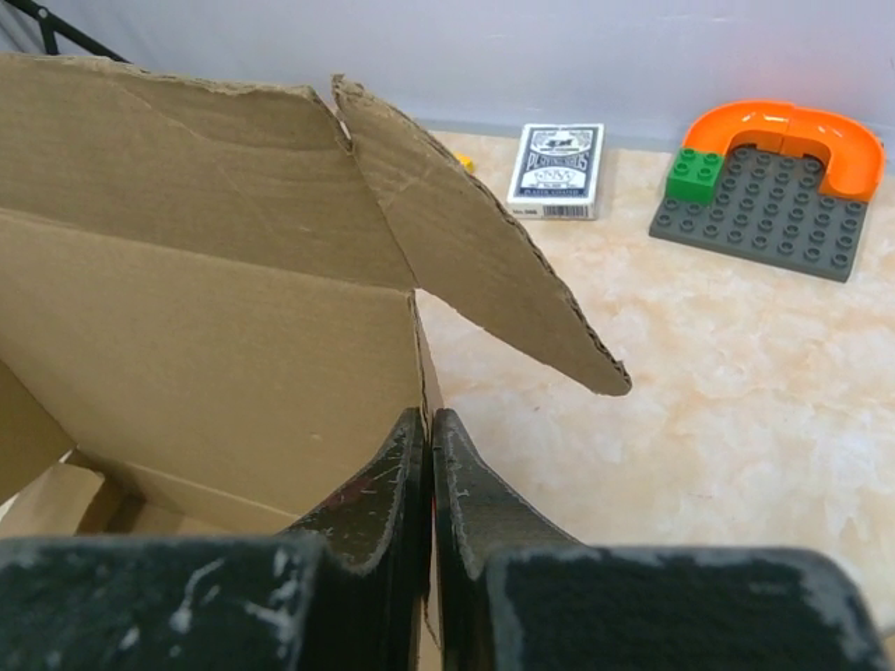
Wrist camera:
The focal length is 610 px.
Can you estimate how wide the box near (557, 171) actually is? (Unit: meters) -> 0.065 meters
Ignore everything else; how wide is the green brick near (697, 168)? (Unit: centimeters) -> 3.0 centimeters
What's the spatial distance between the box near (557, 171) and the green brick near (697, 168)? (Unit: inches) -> 3.9 inches
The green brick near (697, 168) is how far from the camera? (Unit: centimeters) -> 42.5 centimeters
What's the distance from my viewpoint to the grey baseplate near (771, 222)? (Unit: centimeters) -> 40.8 centimeters
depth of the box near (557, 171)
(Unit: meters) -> 0.463 meters
